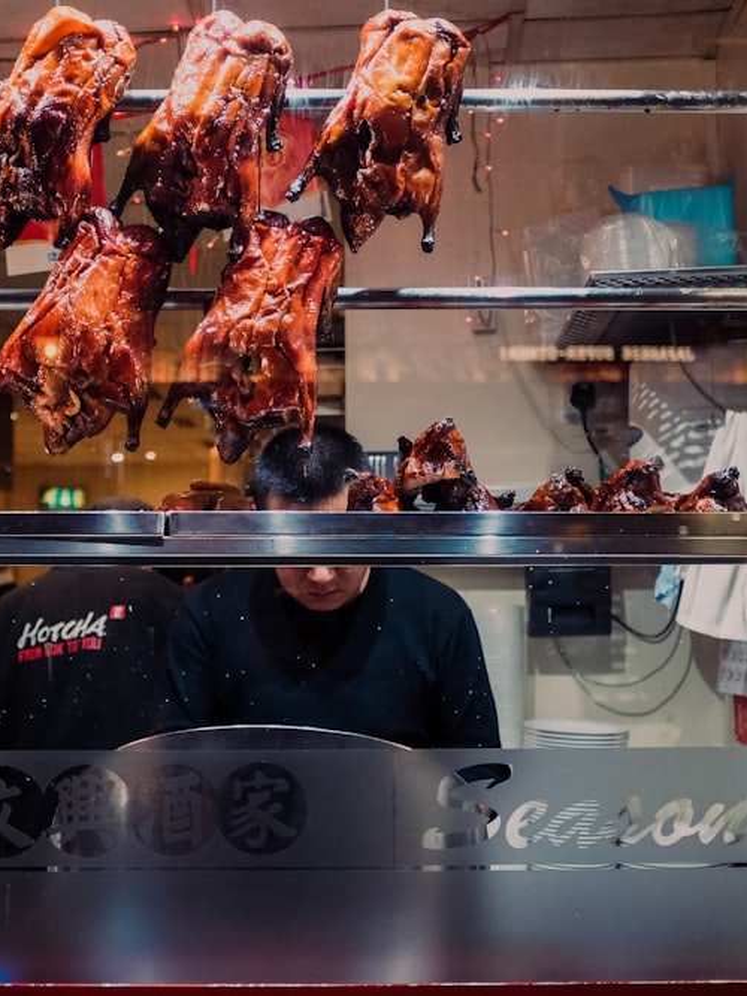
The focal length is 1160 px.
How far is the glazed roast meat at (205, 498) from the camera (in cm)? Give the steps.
Edge pixels: (161, 499), (252, 499)
True span ≈ 22.5 cm
Apparent span = 252 - 161 = 91 px
Distance from the camera = focal length * true span / apparent span = 1160 * 22.5 / 91 = 286.8 cm
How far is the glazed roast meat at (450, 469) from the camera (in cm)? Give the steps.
Edge pixels: (396, 492), (514, 492)
True span ≈ 20.9 cm
Apparent span = 514 - 396 = 118 px
Distance from the camera = focal length * true span / apparent span = 1160 * 20.9 / 118 = 205.5 cm
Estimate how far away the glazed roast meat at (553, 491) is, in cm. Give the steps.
Edge pixels: (514, 507), (594, 508)
True span ≈ 14.0 cm
Apparent span = sqrt((594 - 514)^2 + (508 - 507)^2) = 80 px
Distance from the camera = focal length * true span / apparent span = 1160 * 14.0 / 80 = 203.0 cm
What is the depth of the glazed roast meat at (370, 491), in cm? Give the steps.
Edge pixels: (348, 496), (398, 496)
True span ≈ 9.1 cm
Apparent span = 398 - 348 = 50 px
Distance from the camera = focal length * true span / apparent span = 1160 * 9.1 / 50 = 211.1 cm
